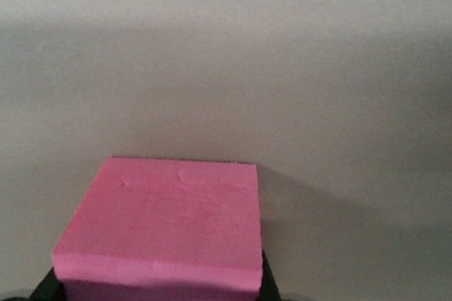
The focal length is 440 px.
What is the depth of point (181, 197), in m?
0.15
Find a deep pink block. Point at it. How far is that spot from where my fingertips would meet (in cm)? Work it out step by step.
Where the fingertips would meet: pixel (165, 282), depth ≈ 16.4 cm
Deep pink block: pixel (157, 254), depth ≈ 12.3 cm
Forward = object depth - fingertip depth = 12.3 - 16.4 = -4.1 cm
Right of the fingertips ≈ 0.1 cm
Down from the fingertips ≈ -2.4 cm
Straight-line distance = √(forward² + right² + down²) = √((-4.1)² + 0.1² + (-2.4)²) = 4.8 cm
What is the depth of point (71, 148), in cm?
17.4
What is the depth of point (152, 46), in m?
0.16
